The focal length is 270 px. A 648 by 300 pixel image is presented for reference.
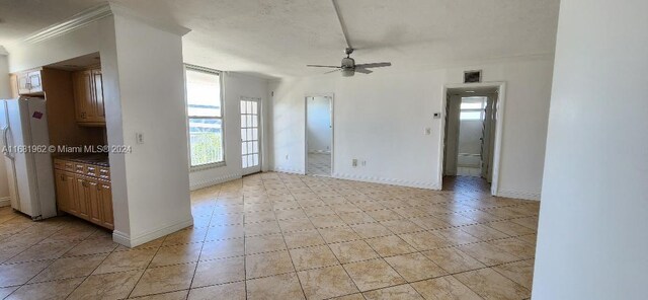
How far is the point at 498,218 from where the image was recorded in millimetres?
3758

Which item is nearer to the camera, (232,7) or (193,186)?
(232,7)

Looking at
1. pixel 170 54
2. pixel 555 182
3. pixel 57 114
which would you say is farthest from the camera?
pixel 57 114

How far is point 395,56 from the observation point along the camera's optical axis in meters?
4.21

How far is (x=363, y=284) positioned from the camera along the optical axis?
7.43 feet

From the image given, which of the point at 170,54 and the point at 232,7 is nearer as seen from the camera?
the point at 232,7

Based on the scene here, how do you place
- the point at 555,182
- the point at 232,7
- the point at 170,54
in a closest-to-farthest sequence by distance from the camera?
the point at 555,182, the point at 232,7, the point at 170,54

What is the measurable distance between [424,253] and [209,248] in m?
2.25

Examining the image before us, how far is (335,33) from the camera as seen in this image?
125 inches

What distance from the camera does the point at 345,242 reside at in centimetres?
301

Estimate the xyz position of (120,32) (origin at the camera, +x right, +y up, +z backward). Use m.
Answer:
(-1.97, 1.13, -2.62)

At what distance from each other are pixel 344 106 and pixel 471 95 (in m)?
3.03

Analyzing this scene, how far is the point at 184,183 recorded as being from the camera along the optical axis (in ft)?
11.0

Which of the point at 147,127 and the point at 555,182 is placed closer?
the point at 555,182

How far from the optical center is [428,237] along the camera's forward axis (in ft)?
10.3

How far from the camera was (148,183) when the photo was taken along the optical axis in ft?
9.63

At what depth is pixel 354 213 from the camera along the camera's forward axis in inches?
156

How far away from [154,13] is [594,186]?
342 centimetres

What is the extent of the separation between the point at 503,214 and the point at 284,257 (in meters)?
3.25

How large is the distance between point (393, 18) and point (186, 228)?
3384 millimetres

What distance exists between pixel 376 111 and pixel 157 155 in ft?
13.4

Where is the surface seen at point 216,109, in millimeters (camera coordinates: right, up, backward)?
(-2216, 822, -5547)

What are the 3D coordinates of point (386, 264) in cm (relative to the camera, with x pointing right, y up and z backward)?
(59, -109, -258)
